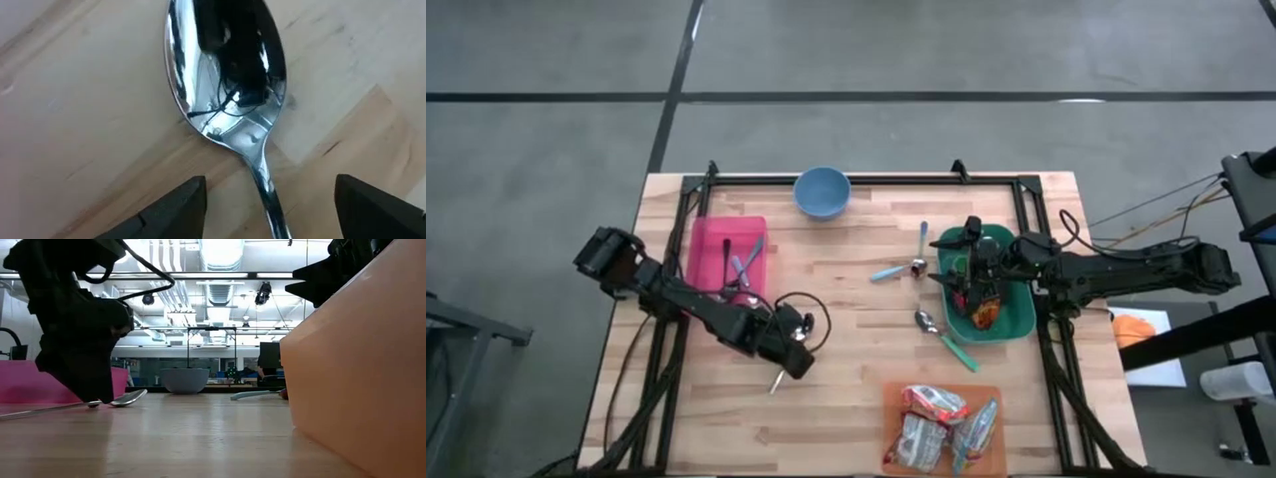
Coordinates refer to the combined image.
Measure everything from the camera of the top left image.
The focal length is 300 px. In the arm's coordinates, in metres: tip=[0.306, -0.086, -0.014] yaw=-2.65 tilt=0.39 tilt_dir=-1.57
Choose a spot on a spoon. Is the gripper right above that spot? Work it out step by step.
Spoon: pixel (227, 58)
Where the gripper would land: (272, 187)
Gap right in the picture ≈ -0.017 m
Gap up in the picture ≈ 0.044 m
Picture right, in the arm's axes = (cos(yaw), sin(yaw)) = (cos(-2.65), sin(-2.65)) = (-0.882, -0.472)
Picture up, in the arm's axes = (-sin(yaw), cos(yaw)) = (0.472, -0.882)
Move = gap right × picture right + gap up × picture up = -0.017 × (-0.882, -0.472) + 0.044 × (0.472, -0.882) = (0.036, -0.031) m
Target = tip + move = (0.306, -0.086) + (0.036, -0.031) = (0.342, -0.117) m
Length of the move = √(0.036² + (-0.031)²) = 0.048 m
Lined up (within 0.02 m)? 0.048 ≥ 0.02, so no
